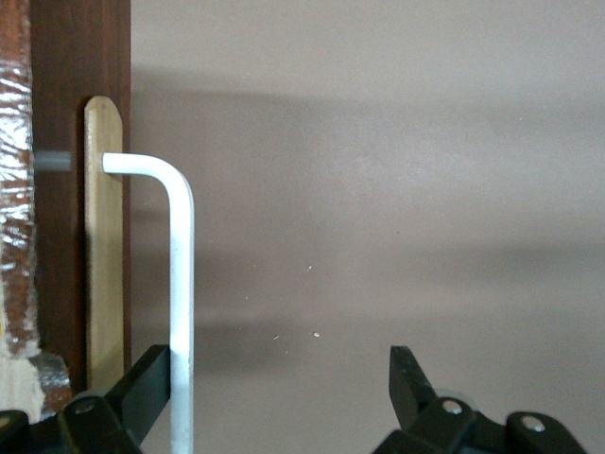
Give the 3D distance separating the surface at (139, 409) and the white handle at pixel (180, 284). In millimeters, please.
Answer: 43 millimeters
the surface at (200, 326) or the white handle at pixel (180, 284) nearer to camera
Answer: the white handle at pixel (180, 284)
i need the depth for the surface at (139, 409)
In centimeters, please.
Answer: 12.0 centimeters
